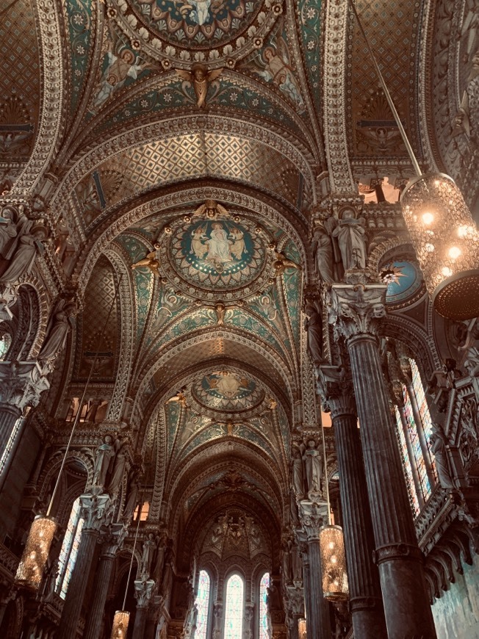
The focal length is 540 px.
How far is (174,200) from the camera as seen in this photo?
13.4 m

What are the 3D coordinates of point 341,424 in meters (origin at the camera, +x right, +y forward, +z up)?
(1.66, 8.70, -1.71)

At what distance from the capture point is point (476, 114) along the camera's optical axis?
8047mm

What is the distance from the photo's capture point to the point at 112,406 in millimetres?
16031

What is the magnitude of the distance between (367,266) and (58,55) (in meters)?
7.69

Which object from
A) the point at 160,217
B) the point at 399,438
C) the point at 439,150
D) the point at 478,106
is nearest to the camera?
the point at 478,106

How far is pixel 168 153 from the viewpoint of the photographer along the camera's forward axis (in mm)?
12906

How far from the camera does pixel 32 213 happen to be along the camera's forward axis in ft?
32.9

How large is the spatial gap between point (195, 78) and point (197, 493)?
70.1 feet

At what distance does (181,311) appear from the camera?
17.4 metres

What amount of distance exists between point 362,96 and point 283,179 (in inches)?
105

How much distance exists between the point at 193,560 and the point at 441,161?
23729mm

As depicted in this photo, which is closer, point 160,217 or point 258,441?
point 160,217

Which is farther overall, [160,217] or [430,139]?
[160,217]

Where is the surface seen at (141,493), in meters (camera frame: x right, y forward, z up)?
(-3.97, 21.72, -7.03)

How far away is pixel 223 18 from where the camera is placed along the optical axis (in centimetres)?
1138

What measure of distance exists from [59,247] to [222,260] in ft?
19.7

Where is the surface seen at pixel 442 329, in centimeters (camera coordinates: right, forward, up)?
(366, 967, -18)

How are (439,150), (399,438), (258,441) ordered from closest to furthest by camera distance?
(439,150) < (399,438) < (258,441)

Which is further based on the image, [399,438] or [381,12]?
[399,438]

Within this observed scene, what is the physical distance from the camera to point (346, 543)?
7.32m

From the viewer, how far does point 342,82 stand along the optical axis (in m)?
10.7

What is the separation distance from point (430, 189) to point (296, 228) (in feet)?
21.7
